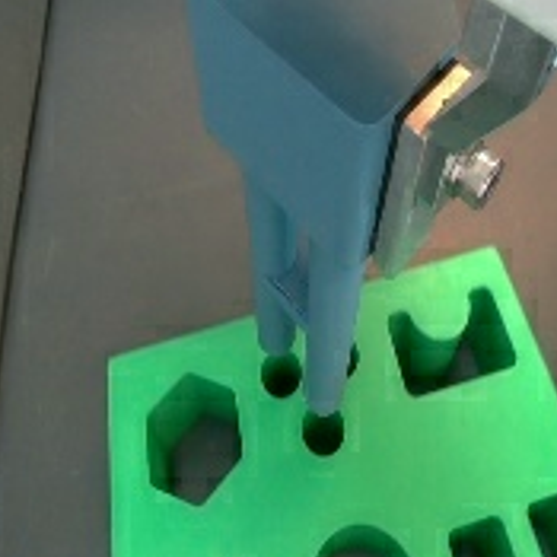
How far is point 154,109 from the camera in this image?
42.5cm

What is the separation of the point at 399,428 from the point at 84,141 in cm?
31.1

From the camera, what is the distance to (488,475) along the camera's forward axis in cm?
24.4

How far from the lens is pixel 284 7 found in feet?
0.407

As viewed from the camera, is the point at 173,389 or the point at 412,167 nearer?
the point at 412,167

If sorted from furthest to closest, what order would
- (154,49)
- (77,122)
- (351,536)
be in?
(154,49) > (77,122) > (351,536)

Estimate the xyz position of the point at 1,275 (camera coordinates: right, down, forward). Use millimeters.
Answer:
(-199, -2, 355)

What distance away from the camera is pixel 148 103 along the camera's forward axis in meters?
0.428

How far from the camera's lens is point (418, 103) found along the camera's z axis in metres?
0.113

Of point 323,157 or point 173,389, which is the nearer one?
point 323,157

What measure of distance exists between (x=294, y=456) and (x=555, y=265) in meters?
0.217

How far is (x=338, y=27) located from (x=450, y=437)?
0.184 metres

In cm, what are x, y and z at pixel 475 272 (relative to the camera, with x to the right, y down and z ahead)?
(11.4, -0.3, 28.8)

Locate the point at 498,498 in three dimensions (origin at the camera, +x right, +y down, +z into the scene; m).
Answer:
(0.105, 0.078, 0.240)

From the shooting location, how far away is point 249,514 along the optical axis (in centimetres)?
24.4

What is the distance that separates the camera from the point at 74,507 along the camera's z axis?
0.979 ft

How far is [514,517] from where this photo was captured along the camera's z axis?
23.7cm

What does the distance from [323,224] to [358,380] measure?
142mm

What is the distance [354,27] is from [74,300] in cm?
29.2

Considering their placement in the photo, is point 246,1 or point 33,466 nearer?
point 246,1

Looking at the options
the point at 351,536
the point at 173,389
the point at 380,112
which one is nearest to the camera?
the point at 380,112

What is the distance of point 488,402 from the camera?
25.8 centimetres

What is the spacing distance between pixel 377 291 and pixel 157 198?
188 mm
